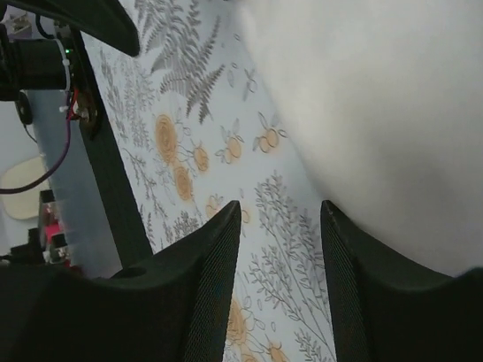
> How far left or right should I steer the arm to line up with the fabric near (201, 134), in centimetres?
left by 5.6
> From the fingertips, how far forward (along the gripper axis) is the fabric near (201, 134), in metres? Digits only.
0.087
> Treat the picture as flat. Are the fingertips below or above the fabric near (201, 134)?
below
